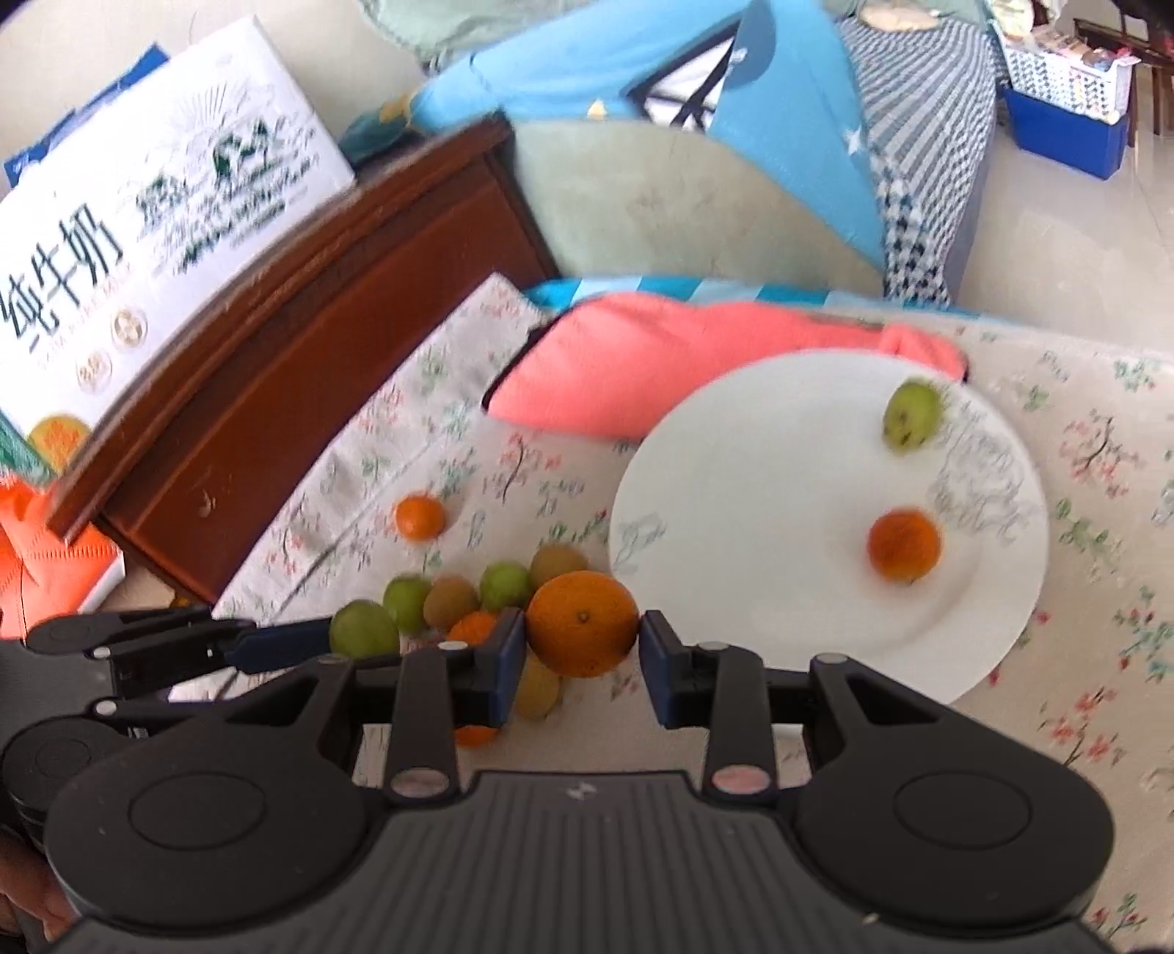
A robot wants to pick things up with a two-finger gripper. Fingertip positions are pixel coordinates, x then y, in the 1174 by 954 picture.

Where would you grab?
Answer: [[842, 548], [961, 567]]

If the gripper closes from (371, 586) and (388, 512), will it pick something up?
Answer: No

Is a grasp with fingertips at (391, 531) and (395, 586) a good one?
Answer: No

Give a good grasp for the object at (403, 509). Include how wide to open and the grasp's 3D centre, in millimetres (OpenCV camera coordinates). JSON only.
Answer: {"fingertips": [[420, 566], [432, 491]], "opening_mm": 60, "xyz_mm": [-96, 20, 334]}

